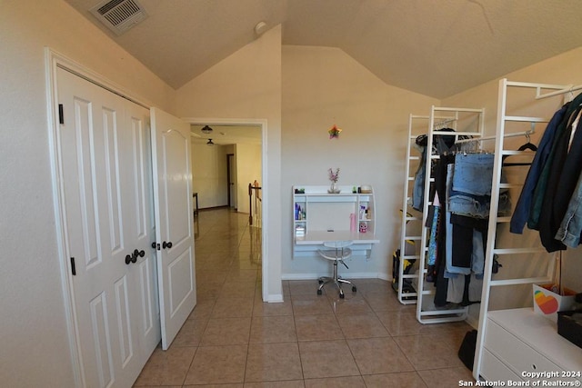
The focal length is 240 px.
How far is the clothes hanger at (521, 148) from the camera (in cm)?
172.0
